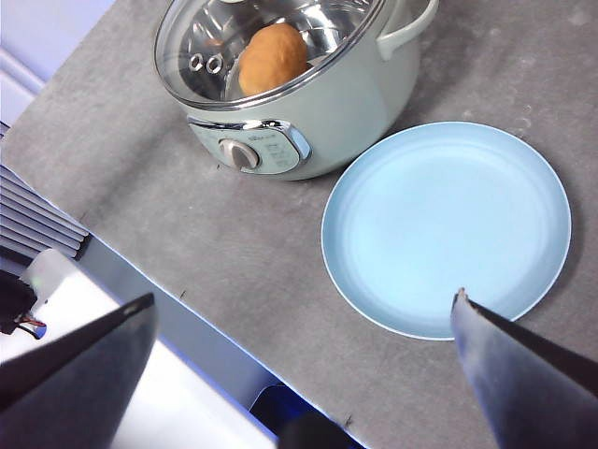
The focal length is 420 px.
What is the lateral distance, with direction, from the gripper tips to the lid near (202, 39) in inches? 4.4 inches left.
Depth of the lid near (202, 39) from the viewer in inches? Around 17.9 inches.
How far is it from the fingertips to the plate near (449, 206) in inches? Around 11.0 inches.
how far up or down should you move the gripper, in its own frame, to line up on the lid near (202, 39) in inches? 3.6 inches up.
